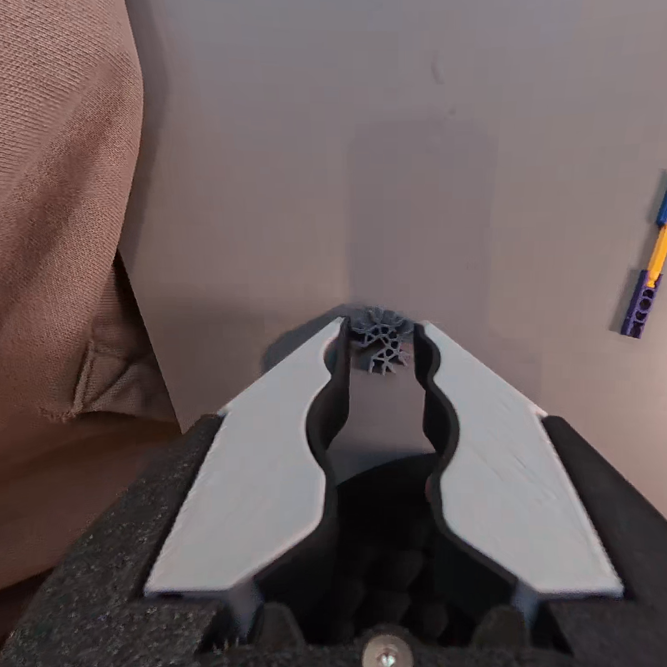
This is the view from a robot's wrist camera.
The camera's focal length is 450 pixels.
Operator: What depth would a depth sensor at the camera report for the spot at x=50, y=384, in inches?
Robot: about 5.7 inches
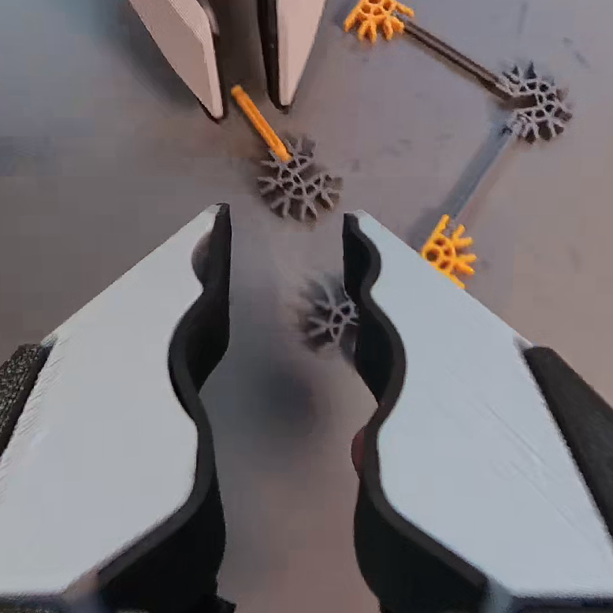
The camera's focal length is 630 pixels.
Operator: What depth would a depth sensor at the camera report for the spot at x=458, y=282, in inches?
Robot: about 6.6 inches
